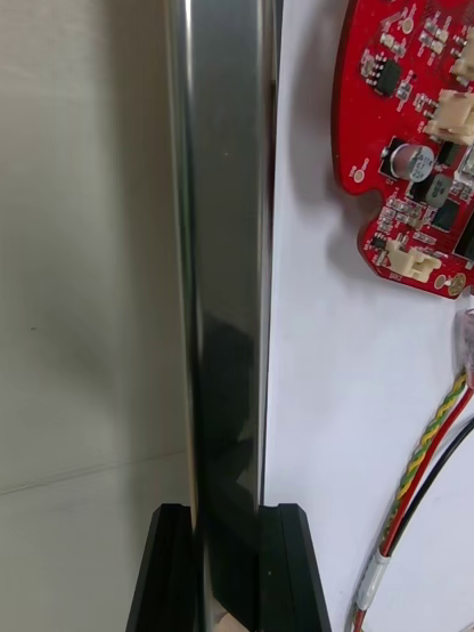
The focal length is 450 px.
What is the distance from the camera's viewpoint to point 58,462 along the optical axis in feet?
0.390

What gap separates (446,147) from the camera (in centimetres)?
10.7

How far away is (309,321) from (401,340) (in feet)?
0.111

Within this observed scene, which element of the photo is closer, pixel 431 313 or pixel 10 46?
pixel 10 46

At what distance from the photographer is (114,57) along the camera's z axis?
8.7 centimetres

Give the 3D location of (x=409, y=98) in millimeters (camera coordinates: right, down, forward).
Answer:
(39, -49, 100)

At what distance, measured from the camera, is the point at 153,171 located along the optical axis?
3.86 inches

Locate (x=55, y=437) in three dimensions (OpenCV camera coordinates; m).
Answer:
(-0.047, 0.031, 0.116)

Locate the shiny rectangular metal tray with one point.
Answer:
(222, 219)

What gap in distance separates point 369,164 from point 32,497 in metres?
0.121

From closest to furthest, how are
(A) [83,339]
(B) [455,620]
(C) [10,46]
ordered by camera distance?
(C) [10,46] → (A) [83,339] → (B) [455,620]

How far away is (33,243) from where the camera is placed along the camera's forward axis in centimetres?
9.7

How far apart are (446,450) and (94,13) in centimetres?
17.3

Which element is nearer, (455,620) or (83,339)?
(83,339)

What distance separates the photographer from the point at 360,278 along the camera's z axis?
128mm

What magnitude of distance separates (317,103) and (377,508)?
14.1cm

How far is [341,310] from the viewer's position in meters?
0.130

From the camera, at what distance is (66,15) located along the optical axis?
8.2cm
